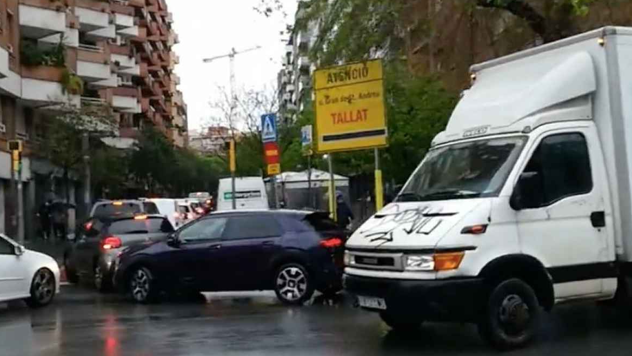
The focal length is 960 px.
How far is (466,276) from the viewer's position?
9424mm

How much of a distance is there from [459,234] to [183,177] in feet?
179

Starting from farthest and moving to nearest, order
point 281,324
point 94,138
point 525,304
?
point 94,138 → point 281,324 → point 525,304

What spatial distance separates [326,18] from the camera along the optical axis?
16240 mm

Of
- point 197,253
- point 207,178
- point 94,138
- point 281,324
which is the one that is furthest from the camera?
point 207,178

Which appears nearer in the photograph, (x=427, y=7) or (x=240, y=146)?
(x=427, y=7)

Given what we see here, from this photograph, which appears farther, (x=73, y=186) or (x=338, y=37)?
(x=73, y=186)

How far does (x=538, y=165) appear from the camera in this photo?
999 cm

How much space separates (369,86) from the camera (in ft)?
58.0

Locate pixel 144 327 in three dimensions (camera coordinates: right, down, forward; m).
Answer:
(-2.31, 2.01, 12.88)

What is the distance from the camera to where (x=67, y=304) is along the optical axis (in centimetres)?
1642

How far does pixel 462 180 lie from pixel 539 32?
22.9ft

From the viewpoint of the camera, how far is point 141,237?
18734mm

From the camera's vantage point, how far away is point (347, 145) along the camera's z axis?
60.2 feet

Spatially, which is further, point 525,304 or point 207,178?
point 207,178

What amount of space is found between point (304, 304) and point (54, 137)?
27822 mm

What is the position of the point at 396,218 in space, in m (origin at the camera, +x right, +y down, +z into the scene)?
(0.85, 0.43, 10.21)

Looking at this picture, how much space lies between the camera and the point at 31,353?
10847 mm

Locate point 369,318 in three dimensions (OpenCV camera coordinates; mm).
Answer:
(714, 1879, 12791)

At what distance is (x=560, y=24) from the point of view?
16077 millimetres

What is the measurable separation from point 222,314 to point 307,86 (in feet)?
27.4

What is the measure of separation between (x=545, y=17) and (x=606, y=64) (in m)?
5.93

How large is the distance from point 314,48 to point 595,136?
7637 mm
